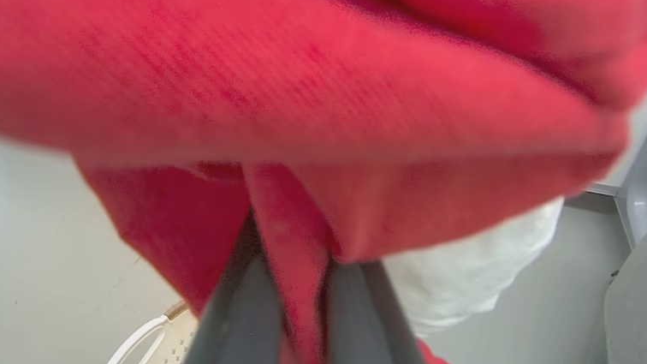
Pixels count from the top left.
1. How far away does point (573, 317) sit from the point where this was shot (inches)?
25
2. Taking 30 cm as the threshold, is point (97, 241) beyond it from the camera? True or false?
true
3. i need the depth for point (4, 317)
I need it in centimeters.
65
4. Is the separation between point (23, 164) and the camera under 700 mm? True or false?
false
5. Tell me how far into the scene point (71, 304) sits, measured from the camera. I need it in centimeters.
66
